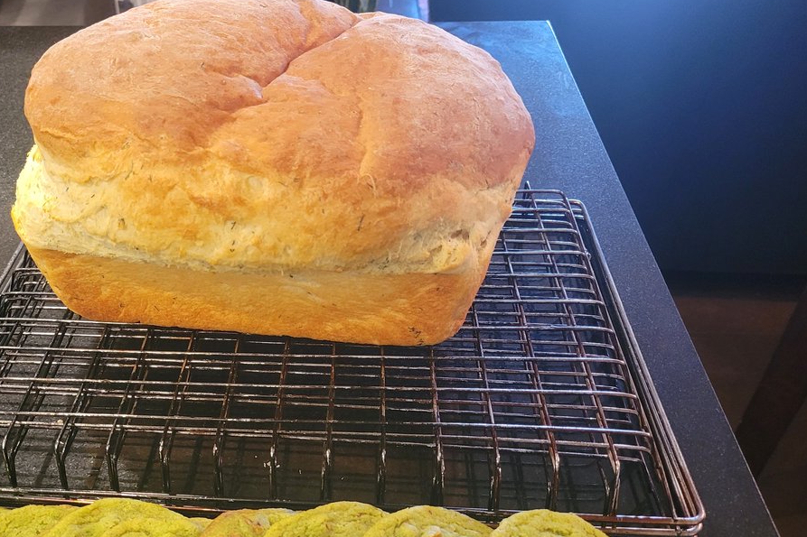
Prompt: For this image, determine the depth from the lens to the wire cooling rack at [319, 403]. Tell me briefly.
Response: Roughly 17.9 inches.

